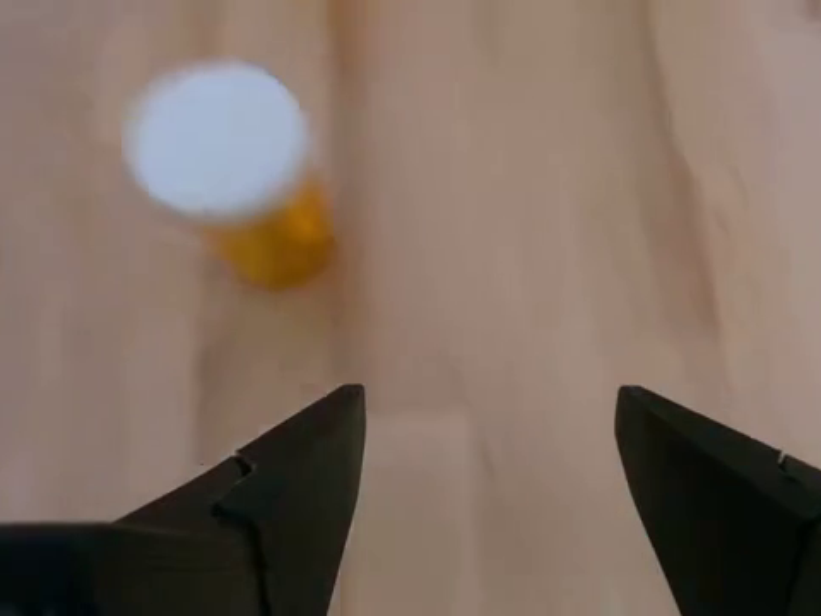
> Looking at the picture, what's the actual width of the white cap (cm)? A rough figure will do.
4cm.
